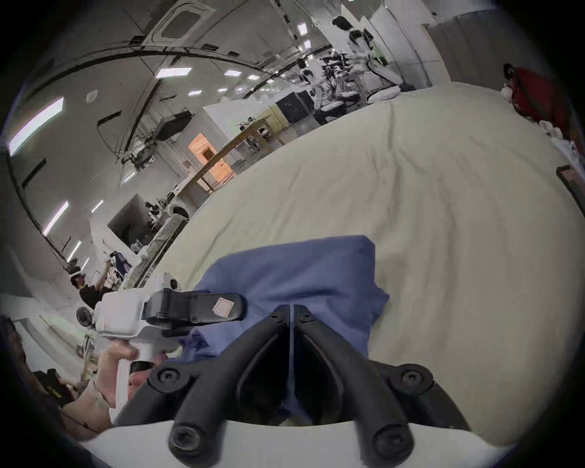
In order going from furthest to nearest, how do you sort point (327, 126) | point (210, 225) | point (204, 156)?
point (204, 156) → point (327, 126) → point (210, 225)

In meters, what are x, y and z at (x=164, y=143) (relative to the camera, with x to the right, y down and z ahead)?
(-5.752, -4.113, 5.683)

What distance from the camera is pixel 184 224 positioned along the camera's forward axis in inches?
78.75

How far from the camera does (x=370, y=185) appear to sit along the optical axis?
240mm

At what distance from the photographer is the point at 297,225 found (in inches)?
10.84

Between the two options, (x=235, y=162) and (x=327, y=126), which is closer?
(x=327, y=126)

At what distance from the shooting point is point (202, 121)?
546.6 centimetres

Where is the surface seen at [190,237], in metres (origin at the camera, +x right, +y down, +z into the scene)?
(-0.488, 0.017, 0.736)

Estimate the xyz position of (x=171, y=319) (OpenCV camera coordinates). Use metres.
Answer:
(-0.118, 0.083, 0.130)

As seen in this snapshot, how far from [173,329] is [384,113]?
2.509ft

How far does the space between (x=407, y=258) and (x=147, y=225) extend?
794.0 cm

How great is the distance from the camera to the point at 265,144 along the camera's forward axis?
175.0 centimetres

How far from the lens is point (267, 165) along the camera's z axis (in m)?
0.807

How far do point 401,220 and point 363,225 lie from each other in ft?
0.154

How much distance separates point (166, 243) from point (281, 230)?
2.024 m

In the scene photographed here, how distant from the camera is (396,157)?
249mm

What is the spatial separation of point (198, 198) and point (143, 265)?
5.216ft

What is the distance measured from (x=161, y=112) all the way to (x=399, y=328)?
31.071 feet

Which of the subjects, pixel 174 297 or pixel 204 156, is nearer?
pixel 174 297

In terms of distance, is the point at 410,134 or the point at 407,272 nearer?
the point at 407,272

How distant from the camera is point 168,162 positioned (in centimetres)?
612.5

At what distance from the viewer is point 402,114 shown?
37.5 centimetres

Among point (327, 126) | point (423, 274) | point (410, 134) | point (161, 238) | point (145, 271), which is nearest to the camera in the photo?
point (423, 274)
